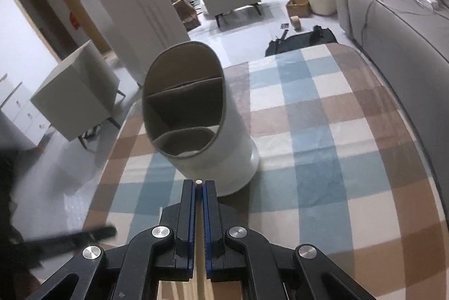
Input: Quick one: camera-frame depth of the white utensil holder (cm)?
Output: 23.5 cm
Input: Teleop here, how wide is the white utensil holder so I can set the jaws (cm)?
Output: 10.8 cm
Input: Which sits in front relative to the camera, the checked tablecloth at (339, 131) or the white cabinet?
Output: the checked tablecloth
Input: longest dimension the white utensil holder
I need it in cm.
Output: 20.2 cm
